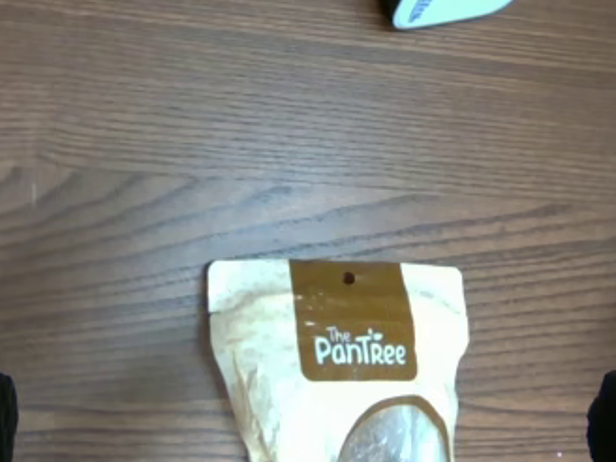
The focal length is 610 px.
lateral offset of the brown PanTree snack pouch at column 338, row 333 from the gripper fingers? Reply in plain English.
The lateral move that lines the hand up with the brown PanTree snack pouch is 21 millimeters to the right.
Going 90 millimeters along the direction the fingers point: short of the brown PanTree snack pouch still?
Yep
